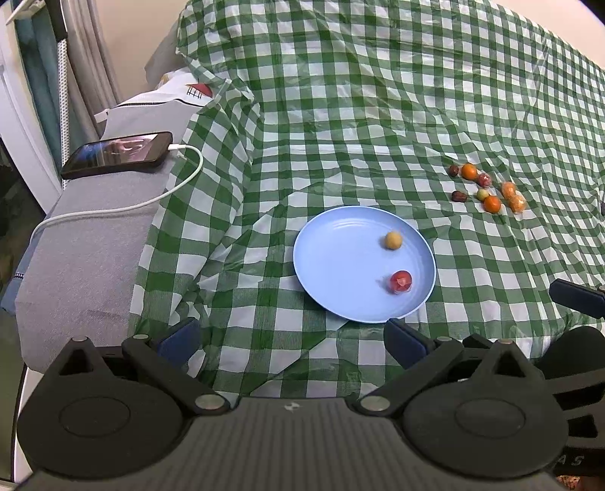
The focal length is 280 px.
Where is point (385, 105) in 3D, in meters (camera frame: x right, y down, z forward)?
(0.216, -0.347, 0.576)

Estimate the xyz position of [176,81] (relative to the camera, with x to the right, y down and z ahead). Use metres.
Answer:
(-0.241, -0.350, 0.462)

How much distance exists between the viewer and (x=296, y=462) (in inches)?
1.63

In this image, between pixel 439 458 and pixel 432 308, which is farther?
pixel 432 308

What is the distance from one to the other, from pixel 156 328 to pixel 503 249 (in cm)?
52.0

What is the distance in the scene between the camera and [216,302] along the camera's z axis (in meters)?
0.35

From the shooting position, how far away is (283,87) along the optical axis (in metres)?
0.57

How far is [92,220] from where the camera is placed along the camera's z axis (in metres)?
0.24

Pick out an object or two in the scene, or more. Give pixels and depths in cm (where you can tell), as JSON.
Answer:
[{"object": "small yellow fruit", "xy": [393, 240], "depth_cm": 39.0}, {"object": "phone", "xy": [117, 153], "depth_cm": 29.7}, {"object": "light blue plate", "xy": [333, 257], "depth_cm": 39.4}, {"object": "red wrapped fruit", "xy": [401, 281], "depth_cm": 33.9}, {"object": "white charging cable", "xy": [121, 210]}]

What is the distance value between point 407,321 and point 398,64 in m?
0.60

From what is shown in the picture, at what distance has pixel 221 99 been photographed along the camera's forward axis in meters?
0.42

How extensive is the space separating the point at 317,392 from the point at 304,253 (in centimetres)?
18.5

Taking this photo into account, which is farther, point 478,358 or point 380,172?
point 380,172

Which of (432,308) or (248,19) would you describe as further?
(248,19)

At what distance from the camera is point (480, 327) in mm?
310

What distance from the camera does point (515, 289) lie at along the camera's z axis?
1.110 feet

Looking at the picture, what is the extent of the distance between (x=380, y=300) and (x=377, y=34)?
1.993 ft

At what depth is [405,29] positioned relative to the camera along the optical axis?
0.48 m
